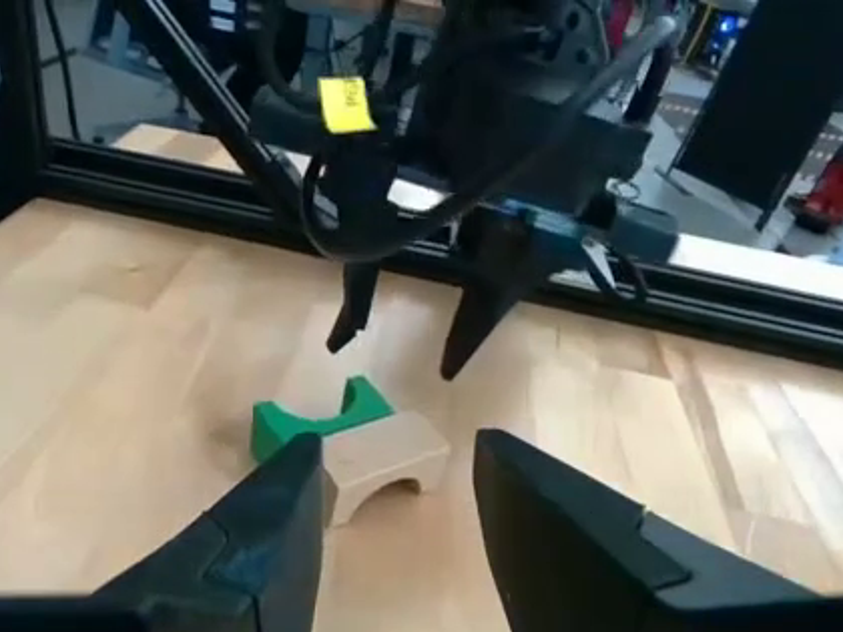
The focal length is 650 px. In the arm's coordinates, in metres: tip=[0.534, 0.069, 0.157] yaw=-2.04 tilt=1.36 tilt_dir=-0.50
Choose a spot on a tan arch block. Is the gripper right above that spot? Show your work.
Tan arch block: pixel (382, 466)
Going straight down, the gripper lands: below the image
Gap right in the image ≈ 0.027 m
Gap up in the image ≈ 0.127 m
Image right, in the arm's axes = (cos(yaw), sin(yaw)) = (cos(-2.04), sin(-2.04)) = (-0.452, -0.892)
Image up, in the arm's axes = (-sin(yaw), cos(yaw)) = (0.892, -0.452)
Move = gap right × image right + gap up × image up = 0.027 × (-0.452, -0.892) + 0.127 × (0.892, -0.452) = (0.101, -0.081) m
Target = tip + move = (0.534, 0.069) + (0.101, -0.081) = (0.635, -0.012) m
Length of the move = √(0.101² + (-0.081)²) = 0.129 m
Lined up (within 0.02 m)? 0.129 ≥ 0.02, so no
